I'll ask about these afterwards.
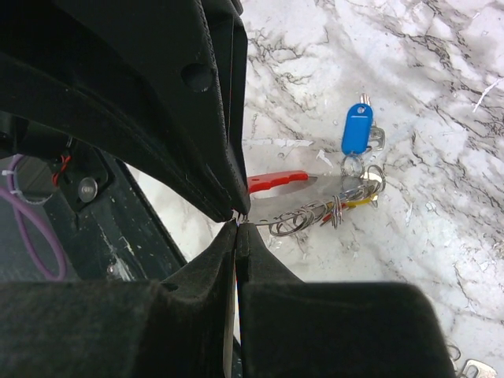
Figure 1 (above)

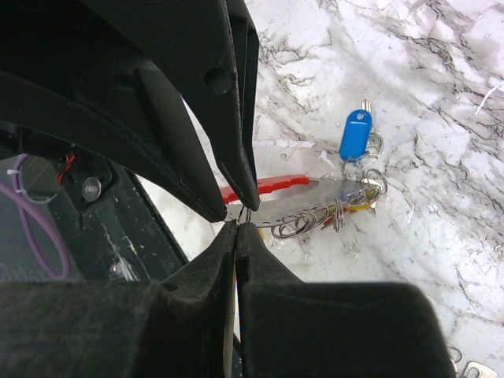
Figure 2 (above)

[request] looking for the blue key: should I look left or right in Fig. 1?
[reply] right
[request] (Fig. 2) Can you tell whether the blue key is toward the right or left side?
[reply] right
